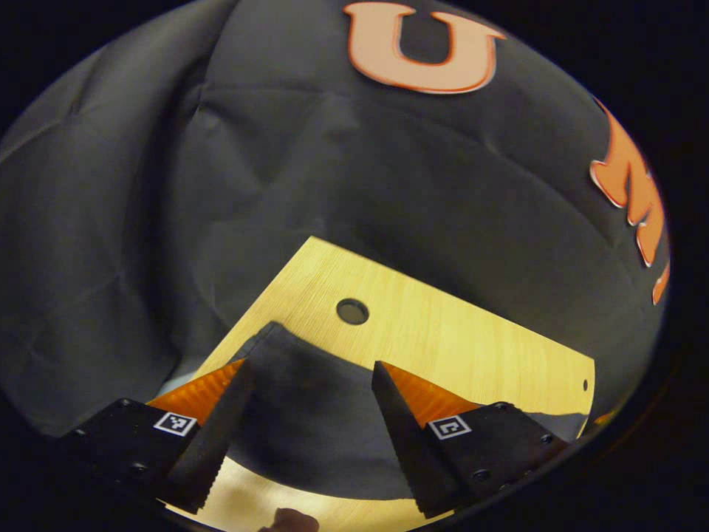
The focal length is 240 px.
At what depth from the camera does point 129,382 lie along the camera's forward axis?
0.407 meters

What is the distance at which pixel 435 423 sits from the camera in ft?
0.220

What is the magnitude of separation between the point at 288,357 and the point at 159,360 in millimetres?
729

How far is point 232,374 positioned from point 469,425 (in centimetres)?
12.4

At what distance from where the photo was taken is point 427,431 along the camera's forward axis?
2.58 inches

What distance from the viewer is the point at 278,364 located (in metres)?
0.256

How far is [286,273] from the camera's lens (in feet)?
1.287

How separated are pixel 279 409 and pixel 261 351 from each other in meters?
0.088

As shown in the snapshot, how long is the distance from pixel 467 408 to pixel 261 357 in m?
0.247

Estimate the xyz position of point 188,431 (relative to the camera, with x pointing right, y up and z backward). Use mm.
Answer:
(-54, -66, -46)

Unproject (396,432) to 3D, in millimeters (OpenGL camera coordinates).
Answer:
(24, -85, -82)

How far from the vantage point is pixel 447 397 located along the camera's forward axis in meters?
0.095

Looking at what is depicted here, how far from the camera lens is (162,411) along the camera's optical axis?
0.052 m

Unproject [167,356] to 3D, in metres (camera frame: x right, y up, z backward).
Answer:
(-0.679, -0.388, -0.612)

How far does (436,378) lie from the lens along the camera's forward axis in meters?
0.327

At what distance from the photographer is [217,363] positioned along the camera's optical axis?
0.787 ft

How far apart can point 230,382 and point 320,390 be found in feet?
0.594
